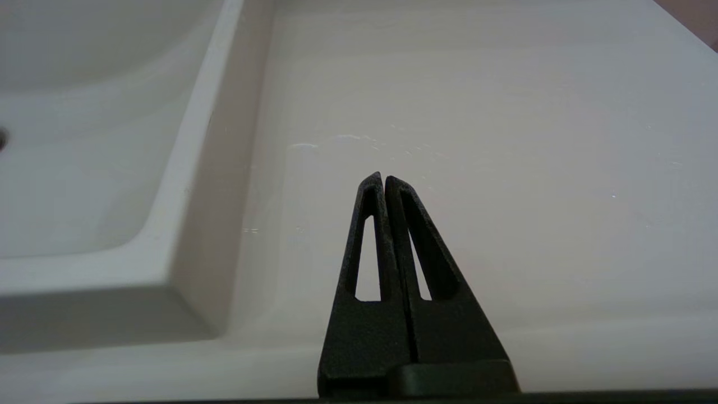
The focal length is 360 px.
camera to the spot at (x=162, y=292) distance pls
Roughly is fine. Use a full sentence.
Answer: The distance between the lens and the spot at (x=162, y=292) is 6 in.
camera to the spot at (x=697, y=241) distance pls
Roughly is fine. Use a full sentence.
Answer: The distance between the lens and the spot at (x=697, y=241) is 8 in.
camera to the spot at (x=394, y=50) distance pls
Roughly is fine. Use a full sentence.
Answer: The distance between the lens and the spot at (x=394, y=50) is 13 in.
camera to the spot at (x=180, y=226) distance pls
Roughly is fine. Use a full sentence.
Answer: The distance between the lens and the spot at (x=180, y=226) is 6 in.
